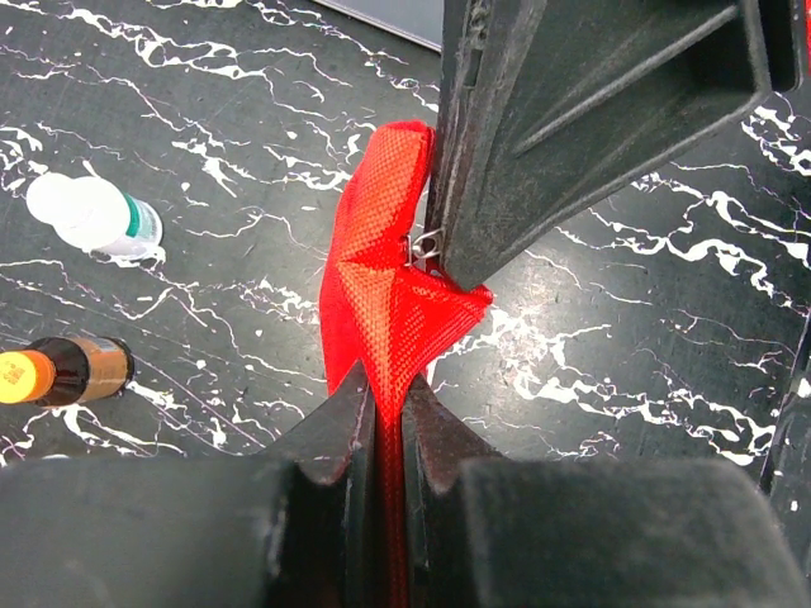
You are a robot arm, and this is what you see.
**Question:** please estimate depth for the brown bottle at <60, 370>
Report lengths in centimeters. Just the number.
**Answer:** 29

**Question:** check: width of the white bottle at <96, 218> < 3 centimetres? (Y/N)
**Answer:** N

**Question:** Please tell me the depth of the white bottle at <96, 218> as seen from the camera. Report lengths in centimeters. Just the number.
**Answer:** 30

